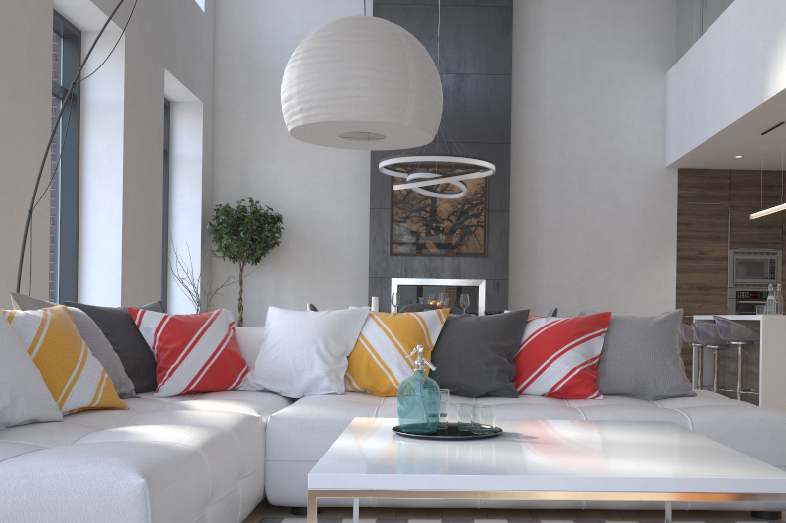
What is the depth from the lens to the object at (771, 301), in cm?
742.5
